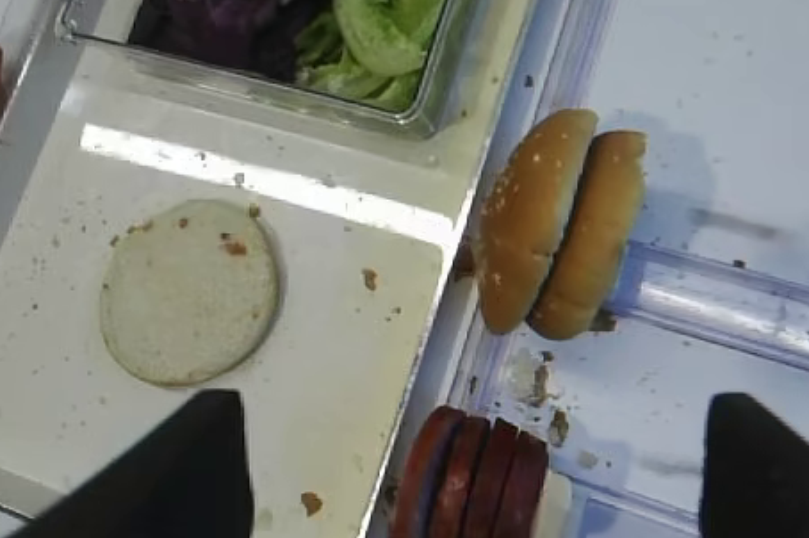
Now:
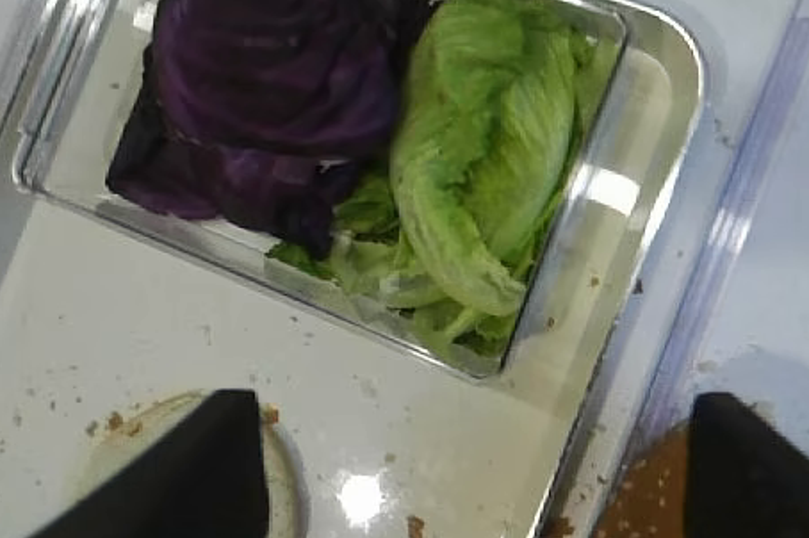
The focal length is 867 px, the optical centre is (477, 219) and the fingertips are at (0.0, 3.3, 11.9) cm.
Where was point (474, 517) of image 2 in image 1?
[414, 264]
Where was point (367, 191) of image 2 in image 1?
[319, 22]
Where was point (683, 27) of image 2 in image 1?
out of view
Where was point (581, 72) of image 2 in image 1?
out of view
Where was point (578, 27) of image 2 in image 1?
out of view
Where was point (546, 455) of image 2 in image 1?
[463, 205]
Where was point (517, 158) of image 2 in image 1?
out of view
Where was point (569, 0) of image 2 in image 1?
out of view
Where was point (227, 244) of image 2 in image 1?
[218, 72]
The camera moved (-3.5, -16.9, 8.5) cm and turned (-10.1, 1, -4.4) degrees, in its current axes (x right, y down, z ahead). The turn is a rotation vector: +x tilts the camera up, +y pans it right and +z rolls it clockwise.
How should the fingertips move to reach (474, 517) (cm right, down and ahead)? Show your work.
Match in image 1: (414, 264)
Lens distortion: small
Corrected for the turn = (414, 264) rotated by (10.1, -1, 4.4) degrees = (401, 105)
Disparity in y = 105 − 517 = -412 px
Pixels from centre = 105 − 219 = -114 px
Depth = (focal length × move down − pixels from centre × move ahead) ÷ disparity = (867 × (-16.9) − (-114) × 8.5) ÷ (-412) = (-14652.3 − (-969)) ÷ (-412) = -13683.3 ÷ (-412) = 33.2 cm
Right of the camera = (x − centre x) × depth ÷ focal length = (474 − 477) × 33.2 ÷ 867 = -0.1 cm
Down from the camera = (y − centre y) × depth ÷ focal length = (517 − 219) × 33.2 ÷ 867 = 11.4 cm
Offset = (right, down, depth) − fingertips = (-0.1, 11.4, 33.2) − (0.0, 3.3, 11.9) = (-0.1, 8.1, 21.3) cm
Would closing now pinch that exact spot? no
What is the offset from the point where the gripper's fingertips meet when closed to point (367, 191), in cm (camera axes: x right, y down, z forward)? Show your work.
Match in image 1: (319, 22)
Lens distortion: small
Corrected for the turn = (319, 22) rotated by (10.1, -1, 4.4) degrees = (316, -161)
Disparity in y = -161 − 191 = -352 px
Pixels from centre = -161 − 219 = -380 px
Depth = (focal length × move down − pixels from centre × move ahead) ÷ disparity = (867 × (-16.9) − (-380) × 8.5) ÷ (-352) = (-14652.3 − (-3230)) ÷ (-352) = -11422.3 ÷ (-352) = 32.4 cm
Right of the camera = (x − centre x) × depth ÷ focal length = (367 − 477) × 32.4 ÷ 867 = -4.1 cm
Down from the camera = (y − centre y) × depth ÷ focal length = (191 − 219) × 32.4 ÷ 867 = -1.0 cm
Offset = (right, down, depth) − fingertips = (-4.1, -1.0, 32.4) − (0.0, 3.3, 11.9) = (-4.1, -4.3, 20.5) cm
Would closing now pinch that exact spot? no
